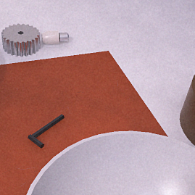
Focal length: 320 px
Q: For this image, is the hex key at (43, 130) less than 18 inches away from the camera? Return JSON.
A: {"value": true}
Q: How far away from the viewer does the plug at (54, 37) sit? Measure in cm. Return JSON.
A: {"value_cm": 44.5}
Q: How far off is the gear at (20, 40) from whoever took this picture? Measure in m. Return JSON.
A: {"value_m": 0.418}
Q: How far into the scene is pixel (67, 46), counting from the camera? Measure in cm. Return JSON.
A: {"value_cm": 45.6}
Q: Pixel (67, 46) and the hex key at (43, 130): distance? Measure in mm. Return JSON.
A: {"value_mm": 168}
